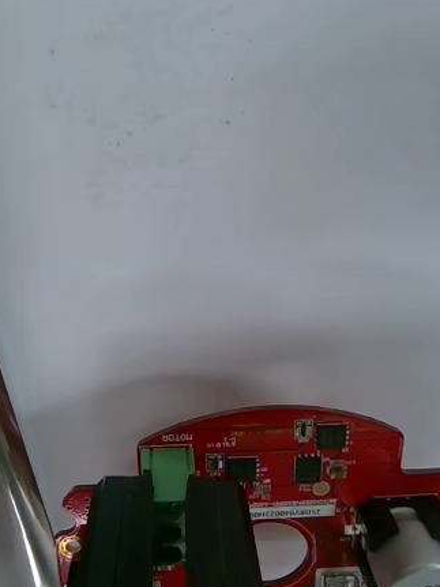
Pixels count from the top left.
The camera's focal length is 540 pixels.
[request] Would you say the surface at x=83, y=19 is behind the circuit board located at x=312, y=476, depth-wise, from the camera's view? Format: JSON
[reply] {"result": false}
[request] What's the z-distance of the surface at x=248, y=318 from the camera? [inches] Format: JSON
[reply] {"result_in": 5}
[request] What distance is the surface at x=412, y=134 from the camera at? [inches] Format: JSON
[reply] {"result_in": 4}
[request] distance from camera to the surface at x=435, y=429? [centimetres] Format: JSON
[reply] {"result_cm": 15}
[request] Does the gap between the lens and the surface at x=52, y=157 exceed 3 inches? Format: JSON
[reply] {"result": true}
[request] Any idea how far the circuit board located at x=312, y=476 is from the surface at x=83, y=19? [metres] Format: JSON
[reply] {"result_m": 0.10}
